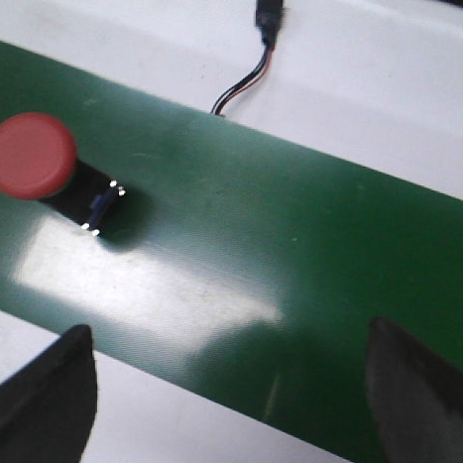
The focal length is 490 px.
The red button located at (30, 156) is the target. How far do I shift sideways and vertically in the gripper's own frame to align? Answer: You'd move 78 mm to the left and 31 mm up.
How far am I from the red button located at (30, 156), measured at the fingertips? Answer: Close to 119 mm.
